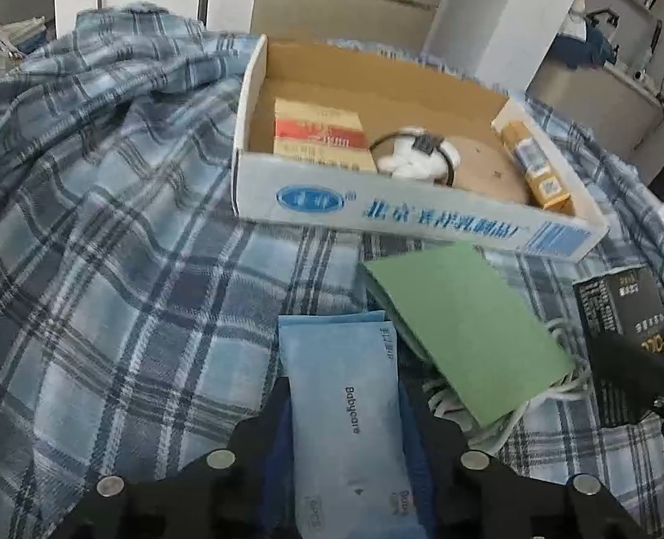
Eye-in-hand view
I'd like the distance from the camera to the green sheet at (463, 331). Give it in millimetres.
Approx. 154 millimeters.

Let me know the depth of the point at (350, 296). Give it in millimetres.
Approx. 170 millimeters.

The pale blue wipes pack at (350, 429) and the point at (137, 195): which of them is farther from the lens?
The point at (137, 195).

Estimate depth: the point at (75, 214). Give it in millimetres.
Approx. 169 millimeters.

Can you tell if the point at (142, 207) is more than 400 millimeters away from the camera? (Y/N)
N.

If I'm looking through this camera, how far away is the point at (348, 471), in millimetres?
Approx. 102 millimeters.

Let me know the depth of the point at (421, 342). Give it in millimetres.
Approx. 145 millimeters.

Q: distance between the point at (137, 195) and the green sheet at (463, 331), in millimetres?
Approx. 163 millimeters.

